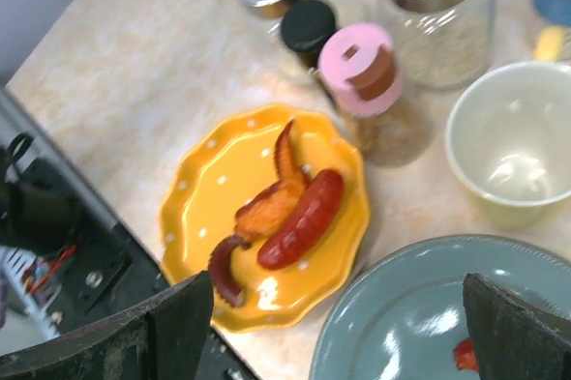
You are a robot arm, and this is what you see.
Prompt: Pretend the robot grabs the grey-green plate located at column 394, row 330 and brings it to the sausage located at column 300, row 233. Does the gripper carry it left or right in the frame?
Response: left

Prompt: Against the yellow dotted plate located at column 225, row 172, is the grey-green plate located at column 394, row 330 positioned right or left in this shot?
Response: right

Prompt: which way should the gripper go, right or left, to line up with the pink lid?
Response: right

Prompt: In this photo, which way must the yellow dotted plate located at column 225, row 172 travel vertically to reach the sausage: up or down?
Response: down

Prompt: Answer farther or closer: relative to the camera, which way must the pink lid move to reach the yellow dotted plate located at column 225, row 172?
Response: farther

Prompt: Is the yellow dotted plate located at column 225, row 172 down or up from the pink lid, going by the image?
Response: down

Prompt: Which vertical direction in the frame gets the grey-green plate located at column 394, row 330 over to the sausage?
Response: up

